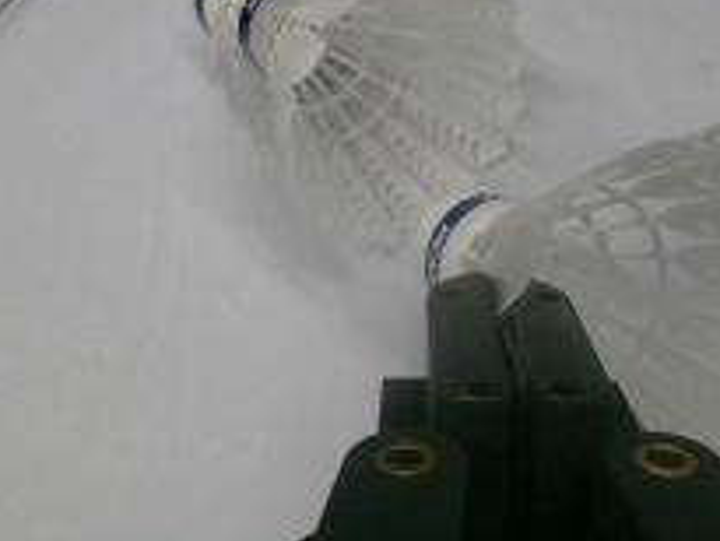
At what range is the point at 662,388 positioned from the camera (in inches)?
5.30

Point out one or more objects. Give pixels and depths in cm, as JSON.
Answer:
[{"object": "free shuttlecock", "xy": [367, 57], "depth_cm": 20.2}]

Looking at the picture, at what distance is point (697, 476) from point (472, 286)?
5.3cm

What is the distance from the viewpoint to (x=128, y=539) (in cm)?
17.7

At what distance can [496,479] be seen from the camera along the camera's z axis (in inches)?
3.14

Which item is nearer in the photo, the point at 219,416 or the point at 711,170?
the point at 711,170

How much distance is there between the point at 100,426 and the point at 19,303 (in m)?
0.05

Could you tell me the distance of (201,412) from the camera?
7.32 inches

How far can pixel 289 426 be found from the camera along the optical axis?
177 millimetres

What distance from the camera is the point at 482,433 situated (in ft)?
0.26

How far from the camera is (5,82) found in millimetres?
266

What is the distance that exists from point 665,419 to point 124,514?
0.12 meters

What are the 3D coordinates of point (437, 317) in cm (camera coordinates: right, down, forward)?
(1.0, 0.6, 9.9)

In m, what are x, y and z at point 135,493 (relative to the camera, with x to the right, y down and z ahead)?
(-0.052, 0.053, 0.182)

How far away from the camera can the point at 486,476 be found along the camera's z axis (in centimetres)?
8.0

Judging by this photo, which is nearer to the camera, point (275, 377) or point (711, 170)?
point (711, 170)

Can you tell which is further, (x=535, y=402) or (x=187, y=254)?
(x=187, y=254)
